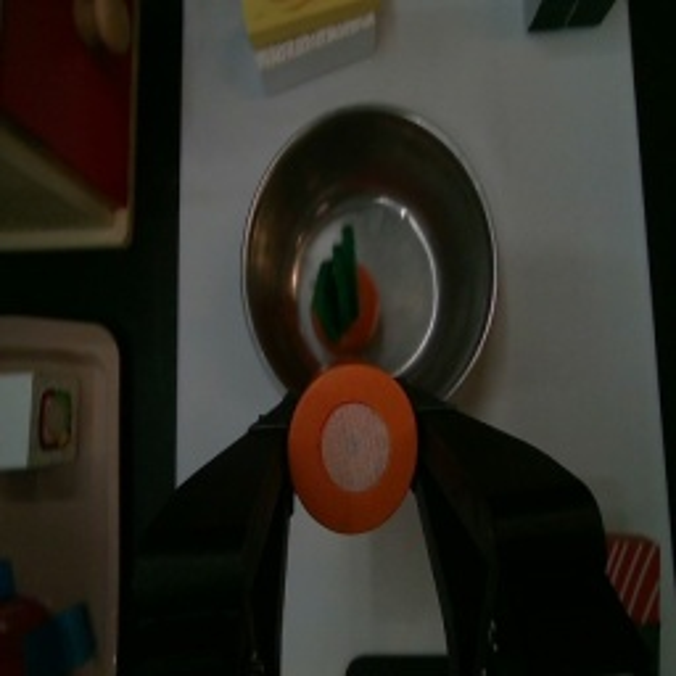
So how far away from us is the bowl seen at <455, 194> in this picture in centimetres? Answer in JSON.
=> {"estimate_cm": 21.4}
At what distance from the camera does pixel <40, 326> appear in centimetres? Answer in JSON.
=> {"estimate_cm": 25.4}
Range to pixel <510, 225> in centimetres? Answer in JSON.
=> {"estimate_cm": 24.3}
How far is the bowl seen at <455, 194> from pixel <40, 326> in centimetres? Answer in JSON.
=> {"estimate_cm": 25.3}
